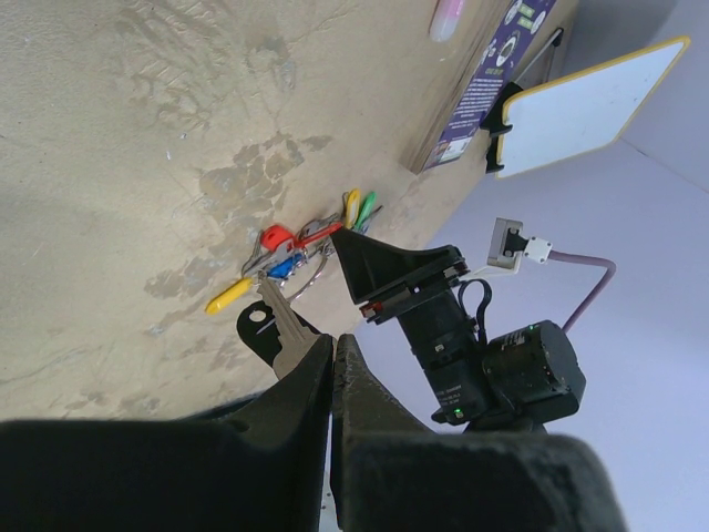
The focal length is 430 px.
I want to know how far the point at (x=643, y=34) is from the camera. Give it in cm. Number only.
55.6
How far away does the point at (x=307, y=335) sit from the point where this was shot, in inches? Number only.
6.1
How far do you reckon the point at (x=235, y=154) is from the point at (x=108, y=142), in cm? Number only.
8.1
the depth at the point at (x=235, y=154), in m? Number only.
0.266
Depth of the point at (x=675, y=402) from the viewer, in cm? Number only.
73.3
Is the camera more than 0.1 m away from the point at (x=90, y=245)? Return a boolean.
true
